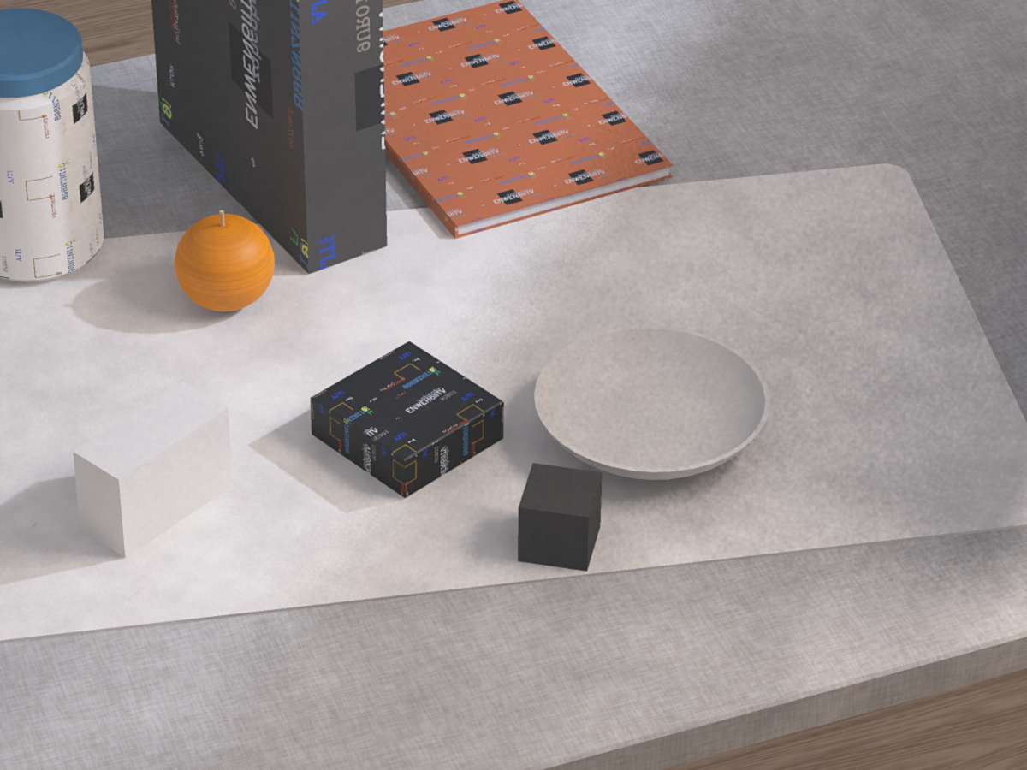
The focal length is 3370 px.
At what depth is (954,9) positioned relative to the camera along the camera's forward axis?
2313 millimetres

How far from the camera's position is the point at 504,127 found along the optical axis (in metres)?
2.175

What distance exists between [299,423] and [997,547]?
1.331ft

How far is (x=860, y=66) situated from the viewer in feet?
7.403

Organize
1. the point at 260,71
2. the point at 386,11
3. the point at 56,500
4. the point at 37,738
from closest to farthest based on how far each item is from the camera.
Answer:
the point at 37,738, the point at 56,500, the point at 260,71, the point at 386,11

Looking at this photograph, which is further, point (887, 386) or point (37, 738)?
point (887, 386)

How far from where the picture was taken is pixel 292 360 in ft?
6.550

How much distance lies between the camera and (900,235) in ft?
6.892

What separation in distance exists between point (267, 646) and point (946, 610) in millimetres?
368

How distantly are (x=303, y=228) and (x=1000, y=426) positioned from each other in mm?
437

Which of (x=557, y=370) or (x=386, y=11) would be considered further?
(x=386, y=11)

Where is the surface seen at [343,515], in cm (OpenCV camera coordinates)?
(-9.5, 7.3, 188.6)

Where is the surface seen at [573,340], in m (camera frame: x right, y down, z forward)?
(0.036, -0.026, 2.014)

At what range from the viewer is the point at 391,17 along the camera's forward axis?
2.300 metres

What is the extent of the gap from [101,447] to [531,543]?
0.240 meters

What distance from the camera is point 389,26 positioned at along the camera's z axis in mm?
2292

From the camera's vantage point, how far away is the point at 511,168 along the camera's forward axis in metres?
2.139
